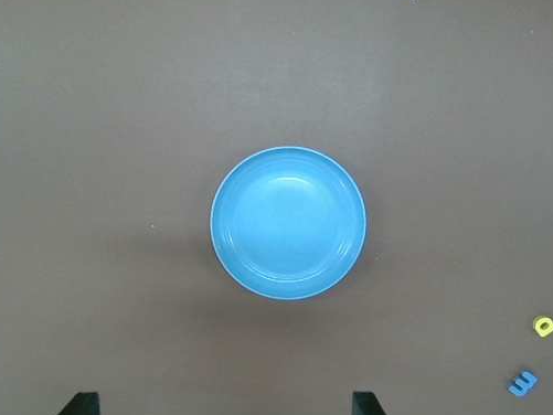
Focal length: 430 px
> What lateral offset do the fingertips have to make up to be aligned with the blue plate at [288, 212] (centimeters)?
right: 5.5 cm
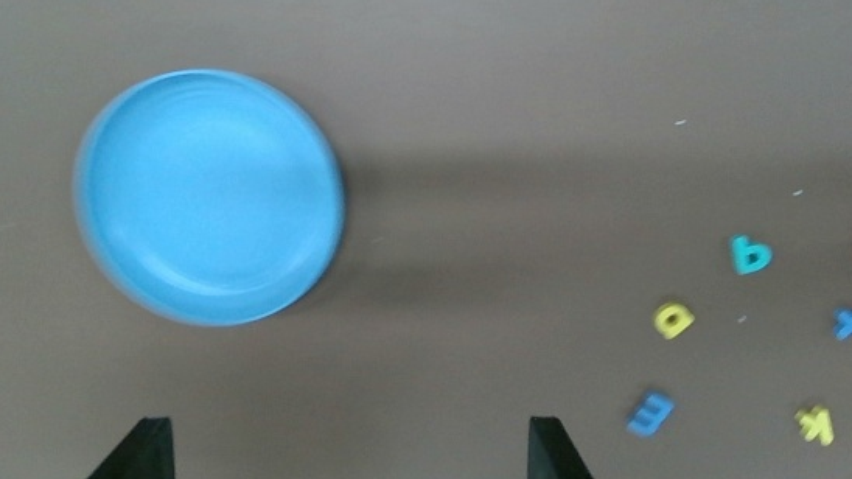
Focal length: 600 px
> What lateral offset do the fingertips have to make up to be aligned with the blue plate at [210, 192] (centimeters)?
left: 13.0 cm
